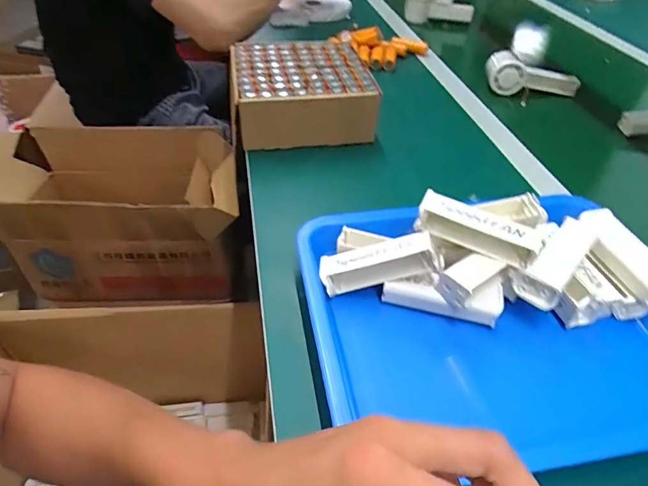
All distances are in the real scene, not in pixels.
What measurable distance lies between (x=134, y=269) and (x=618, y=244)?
0.766 meters

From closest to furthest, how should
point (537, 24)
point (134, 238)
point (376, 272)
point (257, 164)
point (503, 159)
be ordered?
point (376, 272) < point (257, 164) < point (503, 159) < point (134, 238) < point (537, 24)

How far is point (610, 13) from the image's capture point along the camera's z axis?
4.679 feet

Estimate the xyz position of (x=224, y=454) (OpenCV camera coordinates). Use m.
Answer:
(-0.052, 0.112, 0.233)

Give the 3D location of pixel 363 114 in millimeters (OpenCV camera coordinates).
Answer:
(54, -176, 606)

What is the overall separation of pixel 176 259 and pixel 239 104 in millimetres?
382

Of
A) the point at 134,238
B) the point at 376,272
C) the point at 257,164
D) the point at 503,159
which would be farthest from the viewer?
the point at 134,238

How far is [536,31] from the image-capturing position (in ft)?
7.477

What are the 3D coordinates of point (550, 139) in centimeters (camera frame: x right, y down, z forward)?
(35.3, -16.2, 68.9)

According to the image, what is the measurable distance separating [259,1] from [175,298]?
592 mm

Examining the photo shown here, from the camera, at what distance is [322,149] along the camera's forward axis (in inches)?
24.37

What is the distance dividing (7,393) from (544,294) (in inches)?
16.21

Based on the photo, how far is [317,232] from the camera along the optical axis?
0.435 metres

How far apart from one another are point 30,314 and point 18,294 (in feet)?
2.666

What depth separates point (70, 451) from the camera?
0.931 feet

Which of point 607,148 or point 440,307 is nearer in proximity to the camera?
point 440,307

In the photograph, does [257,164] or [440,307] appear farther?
[257,164]

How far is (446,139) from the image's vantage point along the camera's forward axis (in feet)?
2.191

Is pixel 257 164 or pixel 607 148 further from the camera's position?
pixel 607 148

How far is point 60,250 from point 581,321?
0.822m

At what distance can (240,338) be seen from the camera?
79.2cm

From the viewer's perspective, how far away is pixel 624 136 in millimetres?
687

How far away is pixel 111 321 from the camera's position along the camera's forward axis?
2.583 feet
